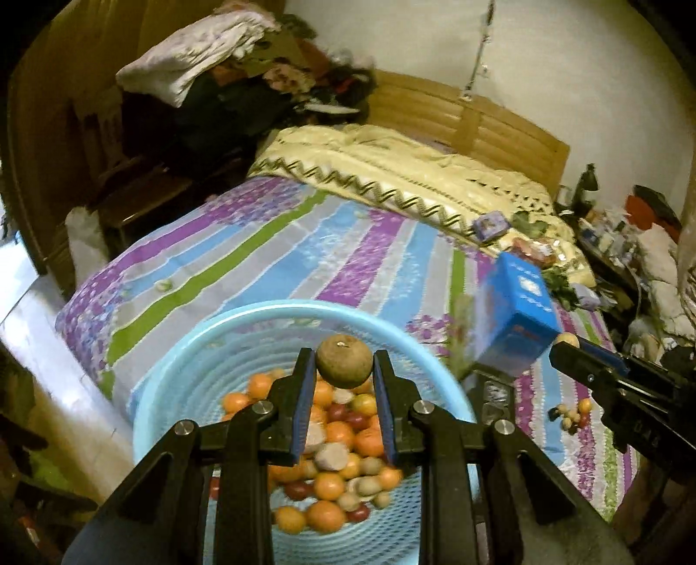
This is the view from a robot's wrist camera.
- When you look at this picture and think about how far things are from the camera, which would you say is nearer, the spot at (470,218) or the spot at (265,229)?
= spot at (265,229)
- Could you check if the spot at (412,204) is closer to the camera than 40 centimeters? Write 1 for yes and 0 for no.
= 0
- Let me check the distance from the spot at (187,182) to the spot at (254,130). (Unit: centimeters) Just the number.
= 42.1
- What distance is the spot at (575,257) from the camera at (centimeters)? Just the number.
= 73.6
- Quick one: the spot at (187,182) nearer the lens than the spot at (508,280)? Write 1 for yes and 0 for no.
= 0
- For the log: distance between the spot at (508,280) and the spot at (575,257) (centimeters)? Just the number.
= 76.9
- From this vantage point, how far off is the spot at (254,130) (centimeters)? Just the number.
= 107.8
